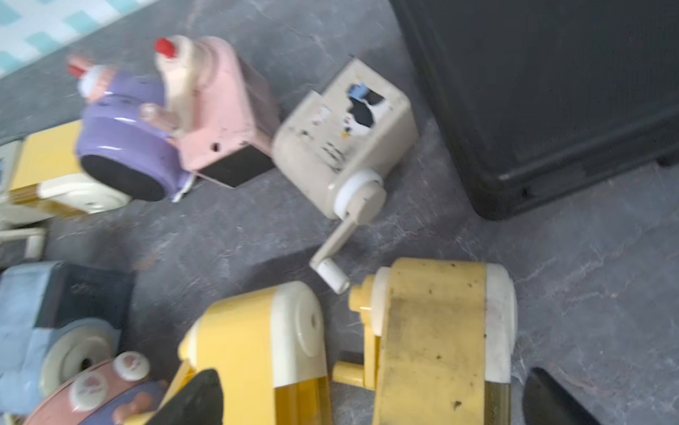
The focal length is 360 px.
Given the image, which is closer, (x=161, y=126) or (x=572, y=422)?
(x=572, y=422)

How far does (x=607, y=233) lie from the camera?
0.190 m

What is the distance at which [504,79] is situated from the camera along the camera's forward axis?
17.4 cm

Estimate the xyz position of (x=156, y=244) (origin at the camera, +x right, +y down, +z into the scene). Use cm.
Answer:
(-14.3, 2.3, 30.6)

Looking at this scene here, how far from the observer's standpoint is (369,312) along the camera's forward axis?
0.191 metres

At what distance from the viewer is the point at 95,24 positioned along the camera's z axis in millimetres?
476

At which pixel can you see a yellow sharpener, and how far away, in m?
(443, 365), 0.162 m

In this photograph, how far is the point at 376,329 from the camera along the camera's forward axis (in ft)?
0.620

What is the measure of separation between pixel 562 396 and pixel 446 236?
14.5 cm

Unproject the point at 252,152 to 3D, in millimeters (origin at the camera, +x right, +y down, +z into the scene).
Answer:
(-58, -39, 252)

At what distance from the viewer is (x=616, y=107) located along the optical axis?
15.4cm

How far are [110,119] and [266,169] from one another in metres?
0.107

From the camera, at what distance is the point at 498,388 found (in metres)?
0.155

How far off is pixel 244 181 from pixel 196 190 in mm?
46

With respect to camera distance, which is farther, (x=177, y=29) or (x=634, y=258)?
(x=177, y=29)

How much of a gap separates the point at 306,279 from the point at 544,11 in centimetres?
20.5

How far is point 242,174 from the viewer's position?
0.276 meters

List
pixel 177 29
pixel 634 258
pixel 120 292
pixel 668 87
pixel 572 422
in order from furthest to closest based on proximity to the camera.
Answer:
pixel 177 29 > pixel 120 292 > pixel 634 258 > pixel 668 87 > pixel 572 422
